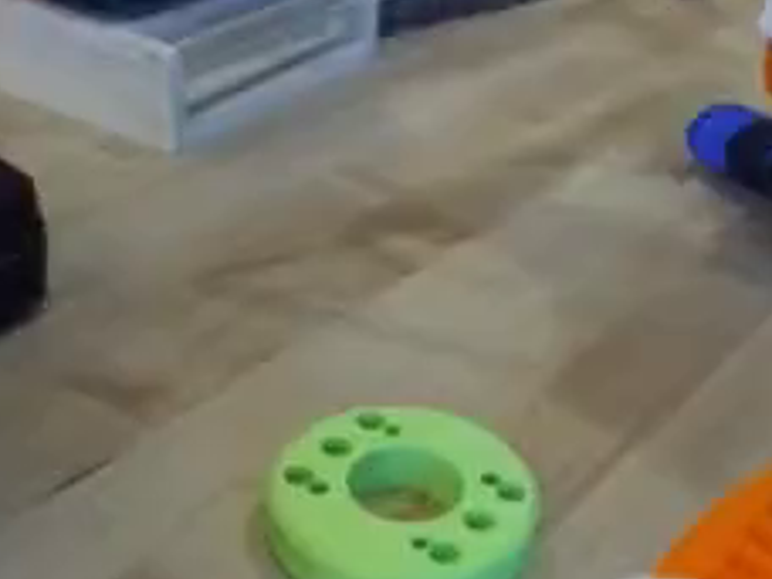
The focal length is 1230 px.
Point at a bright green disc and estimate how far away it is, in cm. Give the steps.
Position in the image: (401, 502)
Endpoints: (265, 512), (536, 512)
Size in pixels = 536 - 265 = 271 px
True size ≈ 8.6 cm
Distance = focal length · true size / size in pixels = 1230 · 8.6 / 271 = 39.0 cm
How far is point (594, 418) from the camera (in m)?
0.483
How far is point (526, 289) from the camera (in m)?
0.552
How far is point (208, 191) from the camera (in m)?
0.578
